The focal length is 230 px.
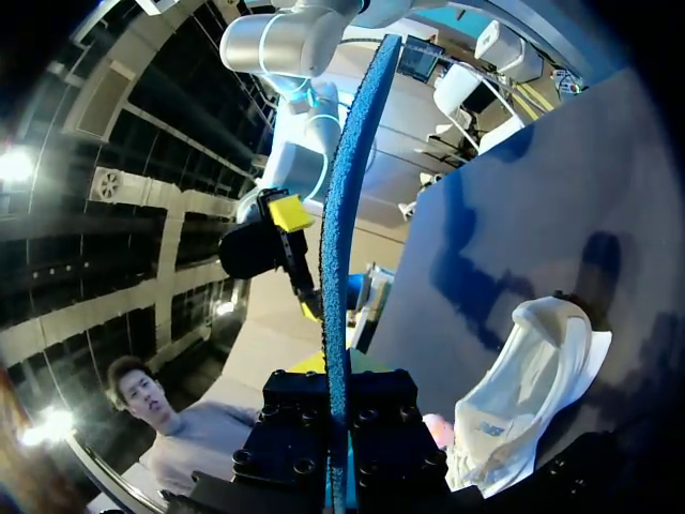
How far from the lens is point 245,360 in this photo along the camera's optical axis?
2290mm

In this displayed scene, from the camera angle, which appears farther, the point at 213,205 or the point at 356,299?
the point at 213,205

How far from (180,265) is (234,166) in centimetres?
268.0

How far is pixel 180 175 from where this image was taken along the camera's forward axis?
3.320 metres

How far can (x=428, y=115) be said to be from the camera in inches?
74.14

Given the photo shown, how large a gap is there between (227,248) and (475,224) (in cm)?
47.0

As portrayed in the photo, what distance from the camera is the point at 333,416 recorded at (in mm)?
66

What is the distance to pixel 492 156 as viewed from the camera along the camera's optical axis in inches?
15.16

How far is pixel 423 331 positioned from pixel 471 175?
421 millimetres

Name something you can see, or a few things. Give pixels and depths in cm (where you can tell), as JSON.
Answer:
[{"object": "insole", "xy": [345, 214], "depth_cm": 5.4}, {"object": "shoe", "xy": [524, 396]}]

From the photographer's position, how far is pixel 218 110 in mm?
3445

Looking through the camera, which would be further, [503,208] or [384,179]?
[384,179]

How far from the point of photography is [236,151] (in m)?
4.589

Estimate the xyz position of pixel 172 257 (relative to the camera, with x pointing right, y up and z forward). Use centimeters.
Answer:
(-346.7, 9.8, 374.4)

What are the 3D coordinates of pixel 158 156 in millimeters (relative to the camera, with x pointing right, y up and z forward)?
(-3146, 1823, 2644)

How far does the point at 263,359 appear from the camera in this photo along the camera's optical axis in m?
2.356

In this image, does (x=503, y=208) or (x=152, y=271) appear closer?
(x=503, y=208)

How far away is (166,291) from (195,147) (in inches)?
119.08
